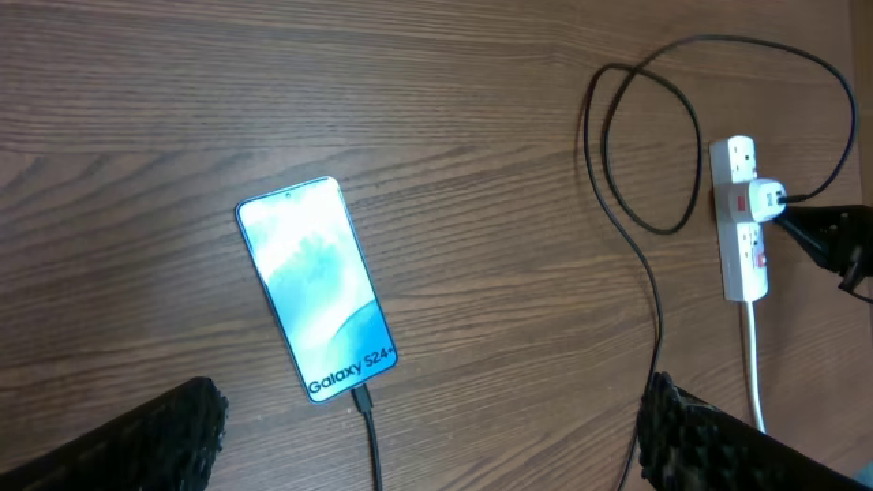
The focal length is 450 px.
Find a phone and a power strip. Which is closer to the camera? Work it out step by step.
Phone: pixel (295, 220), depth: about 32.1 cm
Power strip: pixel (731, 152), depth: about 53.5 cm
Compare the depths: 32.1 < 53.5
Closer to the camera: phone
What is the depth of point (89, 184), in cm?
27.4
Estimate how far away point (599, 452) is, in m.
0.466
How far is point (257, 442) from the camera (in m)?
0.316
